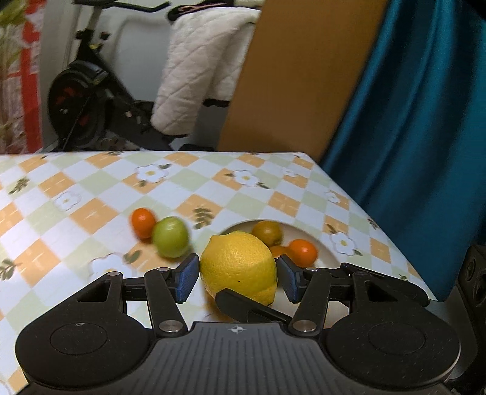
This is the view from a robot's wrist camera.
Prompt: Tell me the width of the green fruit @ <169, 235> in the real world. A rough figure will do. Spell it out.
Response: forty millimetres

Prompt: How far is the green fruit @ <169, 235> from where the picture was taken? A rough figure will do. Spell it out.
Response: two hundred thirty-seven millimetres

